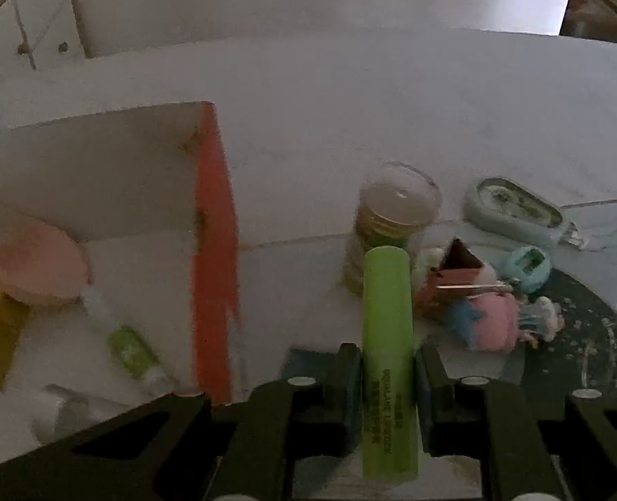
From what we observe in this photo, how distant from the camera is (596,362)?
28.3 cm

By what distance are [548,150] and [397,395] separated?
35.1cm

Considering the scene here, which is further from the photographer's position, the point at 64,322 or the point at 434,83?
the point at 434,83

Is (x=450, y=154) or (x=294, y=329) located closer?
(x=294, y=329)

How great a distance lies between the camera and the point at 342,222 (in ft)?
1.205

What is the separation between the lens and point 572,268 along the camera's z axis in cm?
33.2

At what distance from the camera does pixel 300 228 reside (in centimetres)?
36.5

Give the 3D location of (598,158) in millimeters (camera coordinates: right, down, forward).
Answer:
(258, -83, 403)

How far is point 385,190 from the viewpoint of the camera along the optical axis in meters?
0.275

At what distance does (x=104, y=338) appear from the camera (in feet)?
1.019

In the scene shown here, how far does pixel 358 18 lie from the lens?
117.1 centimetres

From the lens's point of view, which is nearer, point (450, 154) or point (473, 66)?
point (450, 154)

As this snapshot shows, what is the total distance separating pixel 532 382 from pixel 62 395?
27.1cm

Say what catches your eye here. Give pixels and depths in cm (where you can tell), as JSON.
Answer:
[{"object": "red-sided box", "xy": [217, 257]}, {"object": "pink lid", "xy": [42, 268], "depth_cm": 31.1}, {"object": "green tube", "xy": [388, 352], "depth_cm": 15.0}]

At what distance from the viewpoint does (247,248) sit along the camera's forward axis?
1.167 ft

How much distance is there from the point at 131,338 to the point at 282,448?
23.6 cm

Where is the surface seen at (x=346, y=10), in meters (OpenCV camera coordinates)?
(0.077, -0.581, 1.149)

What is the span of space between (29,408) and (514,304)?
309mm
